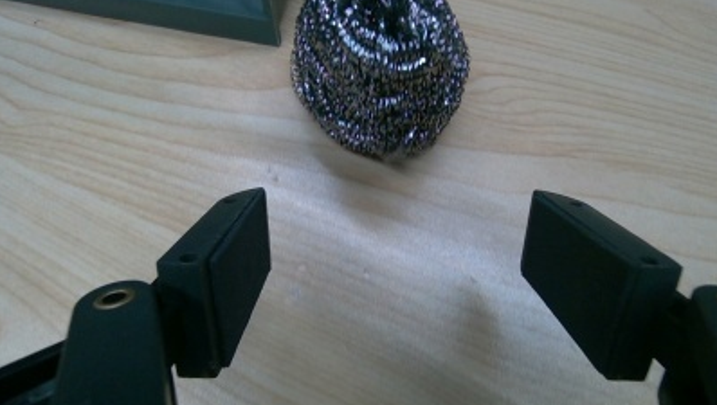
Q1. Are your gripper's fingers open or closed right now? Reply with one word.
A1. Open

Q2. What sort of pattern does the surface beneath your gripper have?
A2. It has a pale wood-grain pattern with fine, wavy lines.

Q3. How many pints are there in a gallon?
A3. Eight pints

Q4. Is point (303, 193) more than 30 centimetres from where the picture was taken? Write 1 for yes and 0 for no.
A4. 0

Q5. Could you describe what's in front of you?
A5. I can see a shiny, silvery-dark metal scourer on a light wooden surface, just beyond my two black gripper fingers. The corner of a dark green object with straight edges shows at the top left.

